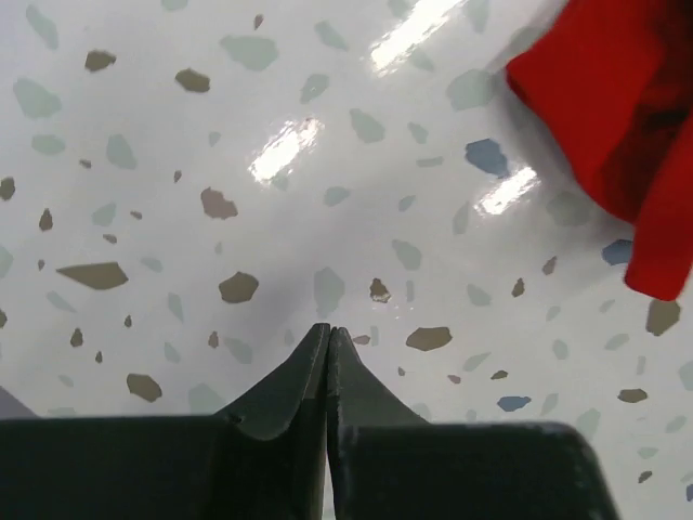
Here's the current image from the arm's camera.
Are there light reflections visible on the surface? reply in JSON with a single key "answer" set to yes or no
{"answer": "yes"}
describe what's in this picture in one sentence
A dark gripper points at a shiny white speckled surface with brown, pale green and blue flecks, and a piece of red fabric lies at the upper right.
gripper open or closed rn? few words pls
Closed, fingertips together
Give me the range from the camera to the point at [607, 80].
~16.0 centimeters
How far does the camera sit from the point seen at [617, 108]?
~16.3 centimeters
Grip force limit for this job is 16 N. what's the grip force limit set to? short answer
16 N
nearer the camera? the point at [382, 467] or the point at [436, 129]
the point at [382, 467]
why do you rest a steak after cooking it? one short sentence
Resting lets the juices settle so less runs out when you cut it.
